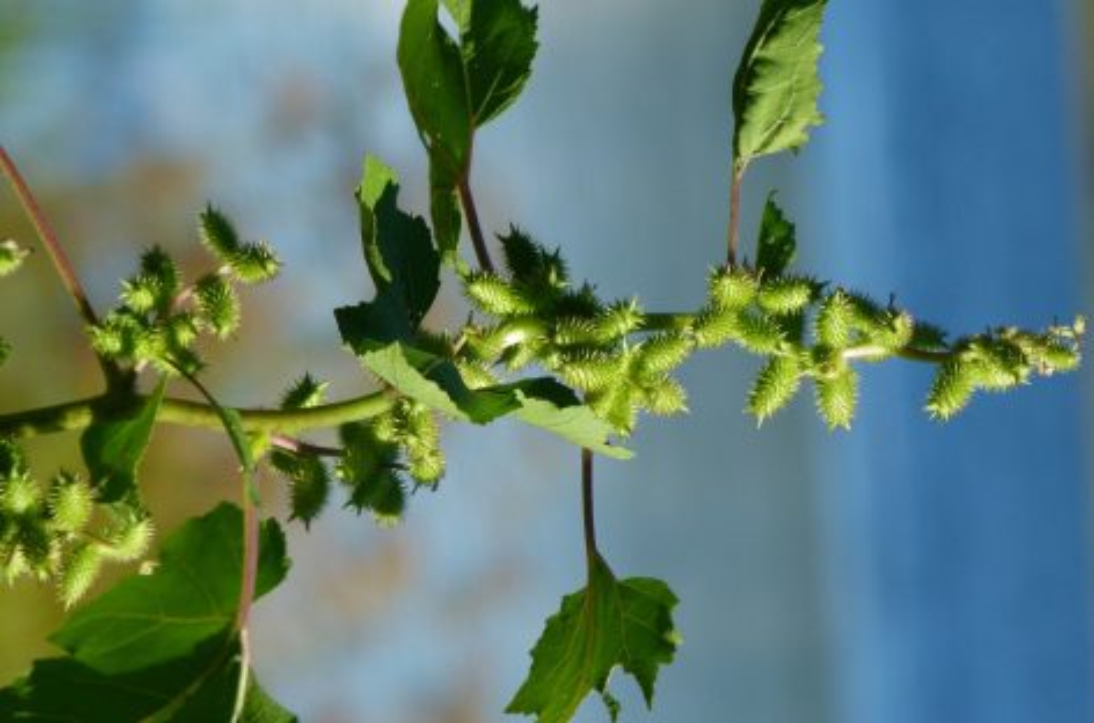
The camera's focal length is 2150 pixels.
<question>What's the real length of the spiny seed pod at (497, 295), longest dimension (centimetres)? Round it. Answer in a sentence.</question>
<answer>Judging from the image, the spiny seed pod at (497, 295) is about 2 centimetres long.</answer>
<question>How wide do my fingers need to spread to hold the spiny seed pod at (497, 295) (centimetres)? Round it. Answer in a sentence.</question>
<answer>The width of the spiny seed pod at (497, 295) is 1 centimetre.</answer>
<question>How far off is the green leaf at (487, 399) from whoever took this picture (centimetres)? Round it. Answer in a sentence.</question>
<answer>The estimated depth of the green leaf at (487, 399) from the camera is 52 centimetres.</answer>
